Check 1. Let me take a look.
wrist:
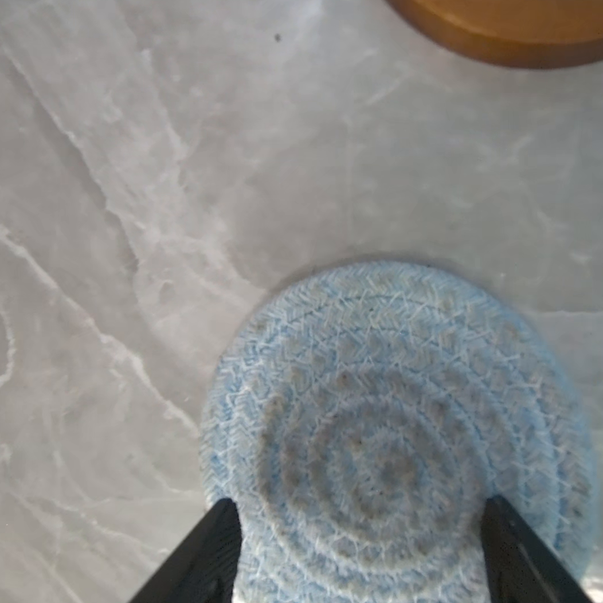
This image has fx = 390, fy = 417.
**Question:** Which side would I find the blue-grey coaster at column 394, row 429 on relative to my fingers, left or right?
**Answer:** right

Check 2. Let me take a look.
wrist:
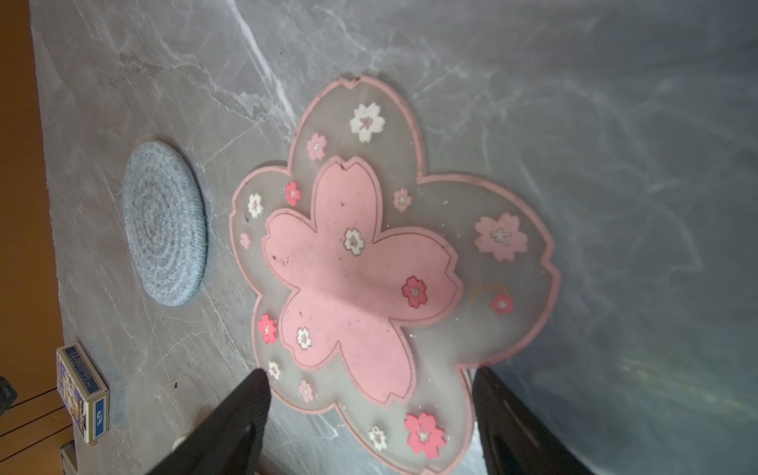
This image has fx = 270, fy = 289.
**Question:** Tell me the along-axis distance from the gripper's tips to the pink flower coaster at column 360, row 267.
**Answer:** 3.5 cm

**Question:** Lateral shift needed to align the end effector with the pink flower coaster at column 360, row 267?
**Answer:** left 0.3 cm

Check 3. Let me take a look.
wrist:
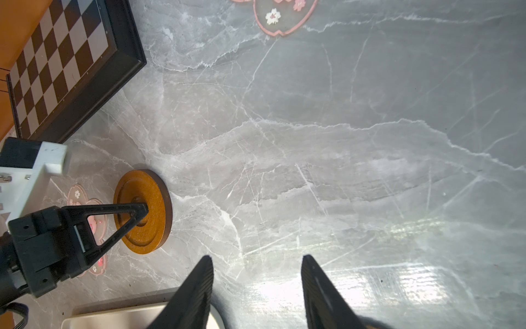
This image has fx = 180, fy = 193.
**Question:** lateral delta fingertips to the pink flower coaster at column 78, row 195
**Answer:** left 31.7 cm

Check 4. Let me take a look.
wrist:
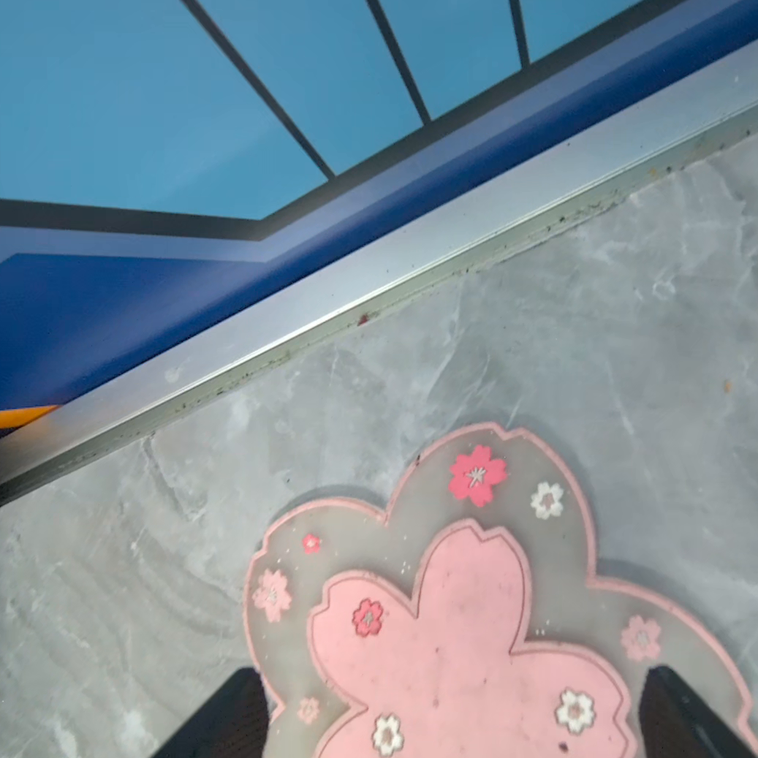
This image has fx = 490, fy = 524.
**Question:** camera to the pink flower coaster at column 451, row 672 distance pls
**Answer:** 14.7 cm

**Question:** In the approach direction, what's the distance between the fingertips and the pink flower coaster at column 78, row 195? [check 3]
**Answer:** 21.1 cm

